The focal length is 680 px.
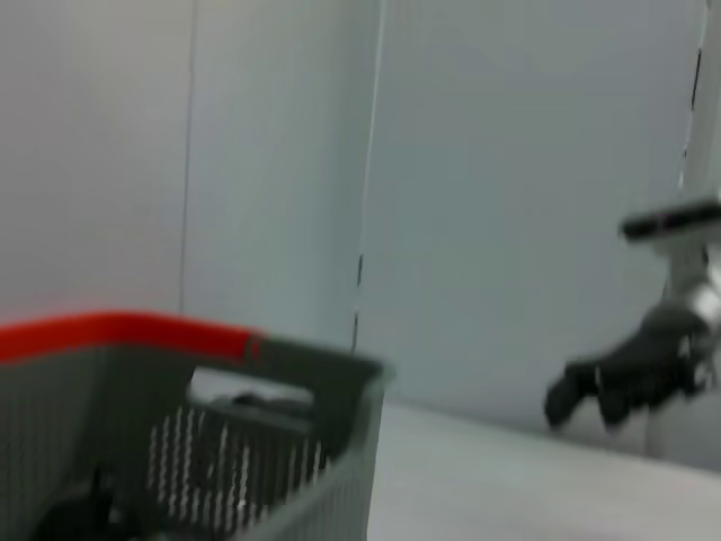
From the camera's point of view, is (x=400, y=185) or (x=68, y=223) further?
(x=400, y=185)

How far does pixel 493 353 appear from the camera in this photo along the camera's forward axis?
926 mm

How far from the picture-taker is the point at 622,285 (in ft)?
2.82

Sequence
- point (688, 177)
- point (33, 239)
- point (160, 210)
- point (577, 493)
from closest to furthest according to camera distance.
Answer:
point (33, 239), point (160, 210), point (577, 493), point (688, 177)

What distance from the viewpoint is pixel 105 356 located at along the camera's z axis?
20.74 inches

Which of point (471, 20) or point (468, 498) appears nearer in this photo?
point (468, 498)

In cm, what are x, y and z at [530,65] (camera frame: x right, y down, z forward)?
(22.1, -26.3, 86.7)

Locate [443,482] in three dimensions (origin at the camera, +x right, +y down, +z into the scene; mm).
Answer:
(91, 212, 701)

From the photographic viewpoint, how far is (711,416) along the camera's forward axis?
84.4 cm

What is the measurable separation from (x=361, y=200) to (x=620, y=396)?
541mm

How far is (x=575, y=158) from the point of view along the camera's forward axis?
2.828ft

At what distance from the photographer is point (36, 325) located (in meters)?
0.48

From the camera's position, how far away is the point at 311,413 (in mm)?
493

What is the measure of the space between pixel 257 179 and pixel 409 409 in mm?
394

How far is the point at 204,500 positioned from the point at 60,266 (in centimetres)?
20.5

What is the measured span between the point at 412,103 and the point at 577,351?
1.284ft

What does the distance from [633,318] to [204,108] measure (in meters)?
0.58

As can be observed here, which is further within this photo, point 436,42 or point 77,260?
point 436,42

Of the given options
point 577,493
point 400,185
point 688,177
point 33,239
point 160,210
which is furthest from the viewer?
point 400,185

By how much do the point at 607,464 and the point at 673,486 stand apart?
7.0 centimetres

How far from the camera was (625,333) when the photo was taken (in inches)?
34.07

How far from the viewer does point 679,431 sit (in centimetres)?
85.8

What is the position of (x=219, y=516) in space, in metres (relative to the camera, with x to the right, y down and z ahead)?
(-0.101, 0.182, 0.519)
